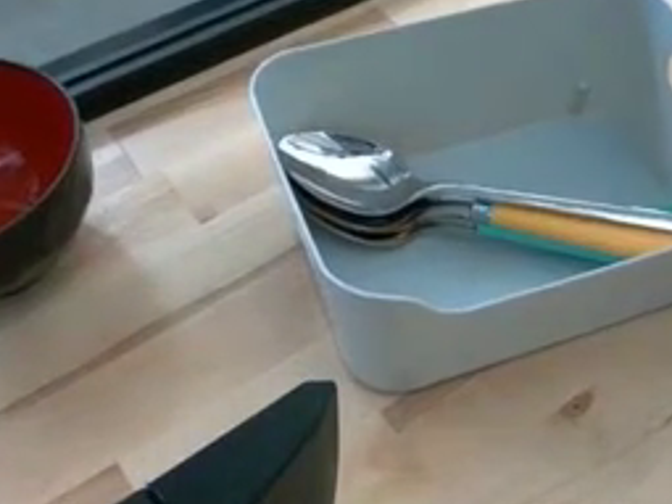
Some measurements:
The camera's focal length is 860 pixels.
<question>Find the distance between the spot at pixel (35, 27) and the camera.</question>
<answer>Roughly 2.021 m from the viewpoint.</answer>
<question>Find the distance between the spot at pixel (646, 56) and the camera.</question>
<answer>Roughly 0.397 m from the viewpoint.</answer>
<question>Find the distance between the spot at pixel (409, 341) and the camera.</question>
<answer>Roughly 0.318 m from the viewpoint.</answer>
<question>Find the distance between the spot at pixel (512, 473) and the camera.</question>
<answer>Roughly 0.331 m from the viewpoint.</answer>
<question>Find the distance between the spot at pixel (167, 209) and the camera.</question>
<answer>Roughly 0.428 m from the viewpoint.</answer>
